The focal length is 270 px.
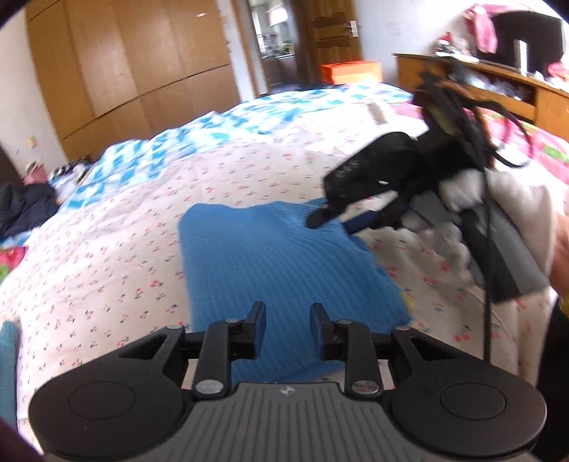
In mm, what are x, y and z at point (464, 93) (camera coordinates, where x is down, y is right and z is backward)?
(-107, 126, -131)

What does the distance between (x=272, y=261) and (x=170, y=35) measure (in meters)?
2.30

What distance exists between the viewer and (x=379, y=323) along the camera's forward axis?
0.557ft

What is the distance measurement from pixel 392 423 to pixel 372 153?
0.570ft

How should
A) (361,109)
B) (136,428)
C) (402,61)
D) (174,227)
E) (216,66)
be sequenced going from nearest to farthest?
1. (136,428)
2. (174,227)
3. (361,109)
4. (402,61)
5. (216,66)

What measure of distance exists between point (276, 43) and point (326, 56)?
106.11 inches

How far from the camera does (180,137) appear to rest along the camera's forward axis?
789 mm

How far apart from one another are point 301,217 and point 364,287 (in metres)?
0.13

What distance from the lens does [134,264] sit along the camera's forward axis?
348mm

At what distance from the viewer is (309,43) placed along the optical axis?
2470 mm

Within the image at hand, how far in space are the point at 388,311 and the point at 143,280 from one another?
299mm

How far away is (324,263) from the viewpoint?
226mm

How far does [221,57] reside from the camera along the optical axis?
5.813ft

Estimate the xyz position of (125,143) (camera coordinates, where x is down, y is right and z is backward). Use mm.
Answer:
(-466, -722, -973)

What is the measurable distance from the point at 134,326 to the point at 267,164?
36.3cm

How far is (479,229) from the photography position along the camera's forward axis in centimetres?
14.5

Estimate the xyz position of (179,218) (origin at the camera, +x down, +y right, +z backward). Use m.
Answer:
(-0.048, -0.181, -0.424)

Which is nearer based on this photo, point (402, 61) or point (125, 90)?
point (402, 61)

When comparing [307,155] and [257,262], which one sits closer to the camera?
[257,262]

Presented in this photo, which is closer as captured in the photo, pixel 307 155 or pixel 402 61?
pixel 307 155

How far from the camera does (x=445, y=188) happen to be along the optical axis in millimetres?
160

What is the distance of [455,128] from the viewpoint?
0.14 m

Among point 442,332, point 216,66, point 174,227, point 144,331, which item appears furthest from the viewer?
point 216,66
